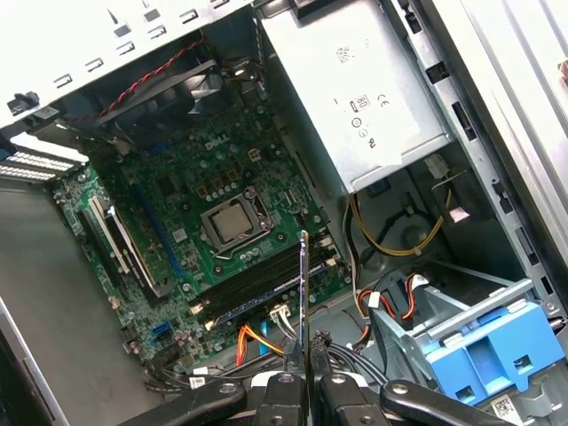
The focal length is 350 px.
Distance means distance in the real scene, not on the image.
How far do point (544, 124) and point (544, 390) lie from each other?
0.575 ft

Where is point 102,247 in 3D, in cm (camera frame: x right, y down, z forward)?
(-18.9, 3.1, 36.6)

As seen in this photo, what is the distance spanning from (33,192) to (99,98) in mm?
182

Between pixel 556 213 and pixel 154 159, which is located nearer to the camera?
pixel 556 213

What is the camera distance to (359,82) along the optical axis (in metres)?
0.234

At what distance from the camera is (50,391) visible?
0.736 ft

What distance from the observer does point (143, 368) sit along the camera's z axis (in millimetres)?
366

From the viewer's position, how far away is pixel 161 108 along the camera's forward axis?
0.861 ft

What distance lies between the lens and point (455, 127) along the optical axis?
0.744 feet

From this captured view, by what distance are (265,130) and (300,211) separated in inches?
3.68

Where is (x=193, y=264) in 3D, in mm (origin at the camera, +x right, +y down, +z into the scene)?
(-94, 49, 374)

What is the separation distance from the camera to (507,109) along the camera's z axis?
8.72 inches

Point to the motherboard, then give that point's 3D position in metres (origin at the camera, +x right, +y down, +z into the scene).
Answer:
(177, 205), at (-0.111, -0.013, 0.374)

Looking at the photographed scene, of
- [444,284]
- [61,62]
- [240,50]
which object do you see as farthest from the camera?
[444,284]

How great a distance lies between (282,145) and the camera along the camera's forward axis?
1.232 feet

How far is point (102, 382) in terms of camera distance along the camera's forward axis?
1.011ft

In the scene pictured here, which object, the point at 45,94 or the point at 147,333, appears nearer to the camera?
the point at 45,94

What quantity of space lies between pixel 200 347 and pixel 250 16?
0.314 metres
